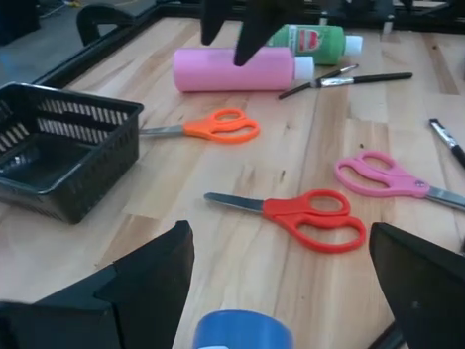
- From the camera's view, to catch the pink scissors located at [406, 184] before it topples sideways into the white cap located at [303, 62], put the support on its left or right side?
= left
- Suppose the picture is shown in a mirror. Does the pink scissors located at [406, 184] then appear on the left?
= yes
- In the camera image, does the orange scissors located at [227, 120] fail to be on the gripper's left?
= no
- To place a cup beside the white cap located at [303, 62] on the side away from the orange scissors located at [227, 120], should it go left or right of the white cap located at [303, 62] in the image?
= right
